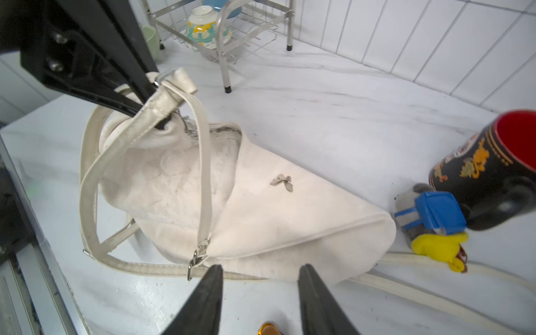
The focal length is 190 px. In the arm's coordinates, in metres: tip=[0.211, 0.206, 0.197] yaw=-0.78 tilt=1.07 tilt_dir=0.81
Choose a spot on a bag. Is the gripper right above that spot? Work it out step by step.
Bag: pixel (313, 219)
Going straight down, the gripper lands at: (266, 294)
Gap right in the image ~ 0.053 m
Gap up in the image ~ 0.061 m
Image right, in the arm's axes = (cos(yaw), sin(yaw)) = (cos(-0.78), sin(-0.78)) = (0.711, -0.703)
Image up, in the arm's axes = (-sin(yaw), cos(yaw)) = (0.703, 0.711)
Move = gap right * image right + gap up * image up = 0.053 * (0.711, -0.703) + 0.061 * (0.703, 0.711) = (0.081, 0.006) m
Goal = tip + move = (0.211, 0.206) + (0.081, 0.006) = (0.292, 0.212) m
Distance to move = sqrt(0.081**2 + 0.006**2) = 0.081 m
Lined up (within 0.02 m)? 0.081 >= 0.02, so no
